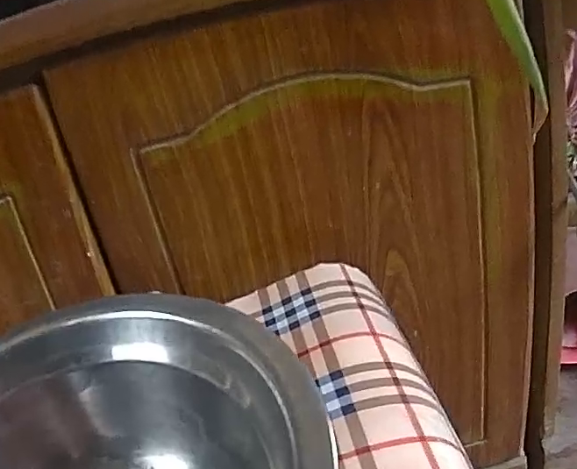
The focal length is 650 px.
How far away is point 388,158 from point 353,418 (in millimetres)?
235

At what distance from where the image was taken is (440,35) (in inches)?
19.07

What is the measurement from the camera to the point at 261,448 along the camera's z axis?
0.153 metres

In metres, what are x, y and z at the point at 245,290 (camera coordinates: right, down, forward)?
(-0.037, 0.048, 0.564)

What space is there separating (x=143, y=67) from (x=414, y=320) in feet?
1.081

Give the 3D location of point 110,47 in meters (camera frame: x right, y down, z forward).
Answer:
(-0.129, -0.142, 0.460)

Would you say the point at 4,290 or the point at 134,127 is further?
the point at 4,290

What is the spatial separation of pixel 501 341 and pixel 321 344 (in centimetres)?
27.2

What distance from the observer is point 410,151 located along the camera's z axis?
525mm

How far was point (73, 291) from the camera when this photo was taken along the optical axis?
0.539m

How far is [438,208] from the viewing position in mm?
551

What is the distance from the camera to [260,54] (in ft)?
1.567

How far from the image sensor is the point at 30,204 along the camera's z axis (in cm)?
50.2

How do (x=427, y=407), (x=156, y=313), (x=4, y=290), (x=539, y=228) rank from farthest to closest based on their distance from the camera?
1. (x=539, y=228)
2. (x=4, y=290)
3. (x=427, y=407)
4. (x=156, y=313)

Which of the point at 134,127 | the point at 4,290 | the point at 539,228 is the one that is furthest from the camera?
the point at 539,228

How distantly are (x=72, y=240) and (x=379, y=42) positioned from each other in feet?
0.951

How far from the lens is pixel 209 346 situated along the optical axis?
0.572 feet

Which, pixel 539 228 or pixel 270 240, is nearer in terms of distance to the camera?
pixel 270 240

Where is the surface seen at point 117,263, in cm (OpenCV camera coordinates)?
(-14.2, 2.2, 53.7)

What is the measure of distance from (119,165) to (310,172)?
15.0 cm

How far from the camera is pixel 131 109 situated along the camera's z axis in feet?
1.583

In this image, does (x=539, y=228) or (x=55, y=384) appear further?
(x=539, y=228)

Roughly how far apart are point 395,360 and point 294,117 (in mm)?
204
